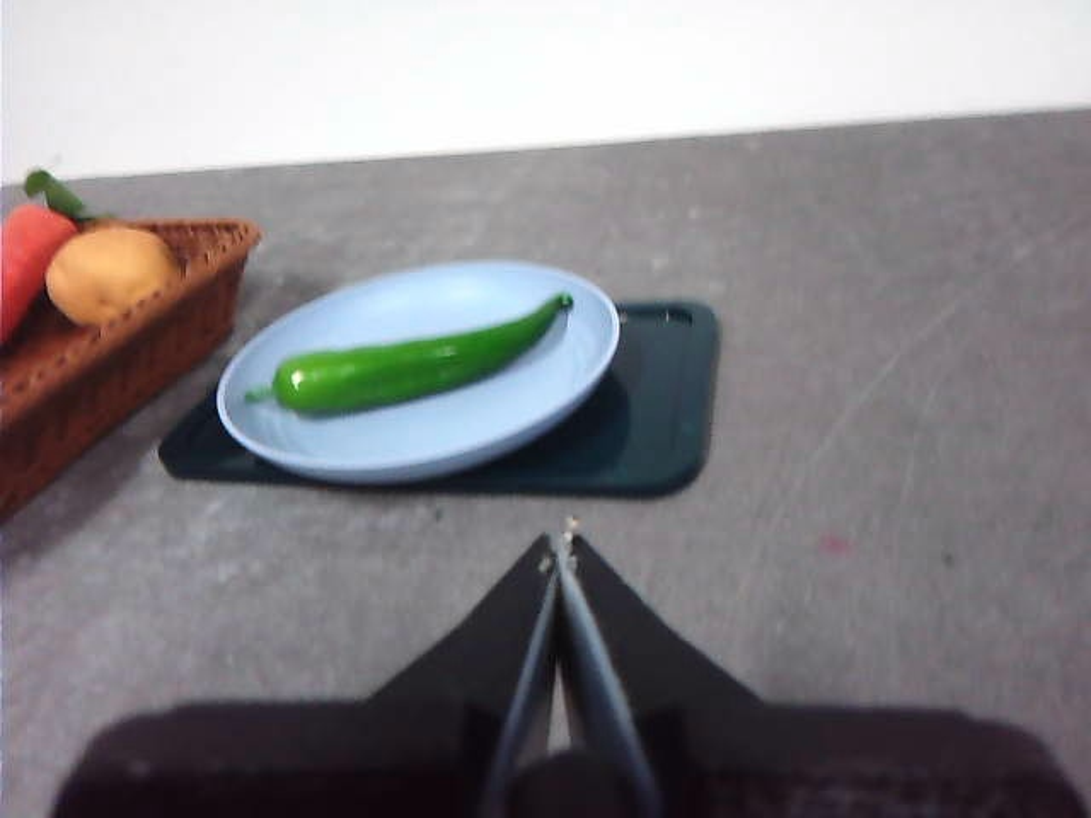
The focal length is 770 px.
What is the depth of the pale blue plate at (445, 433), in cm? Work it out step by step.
Physical size ≈ 19.1 cm
Edges: (224, 422), (618, 324)
Size in pixels = √((618 - 224)² + (422 - 324)²) = 406 px
Depth = focal length · physical size / size in pixels = 770 · 19.1 / 406 = 36.2 cm
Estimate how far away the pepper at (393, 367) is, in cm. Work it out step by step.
Physical size ≈ 15.2 cm
Edges: (250, 401), (544, 333)
Size in pixels = √((544 - 250)² + (401 - 333)²) = 302 px
Depth = focal length · physical size / size in pixels = 770 · 15.2 / 302 = 38.8 cm
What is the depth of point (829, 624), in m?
0.257
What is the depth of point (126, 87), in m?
0.793
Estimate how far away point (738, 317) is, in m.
0.427
